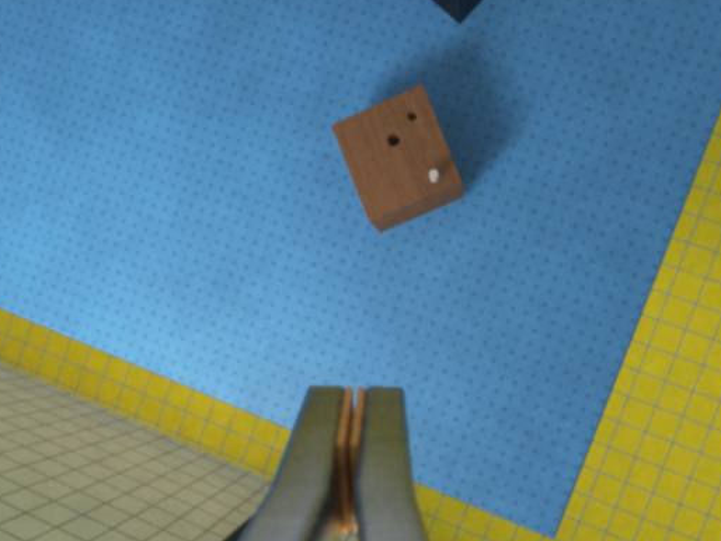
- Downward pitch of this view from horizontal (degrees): 77 deg
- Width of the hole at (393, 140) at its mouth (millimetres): 8 mm
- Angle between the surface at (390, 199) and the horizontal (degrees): 0 deg
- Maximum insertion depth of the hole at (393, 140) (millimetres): 7 mm
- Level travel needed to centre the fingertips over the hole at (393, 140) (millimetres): 140 mm
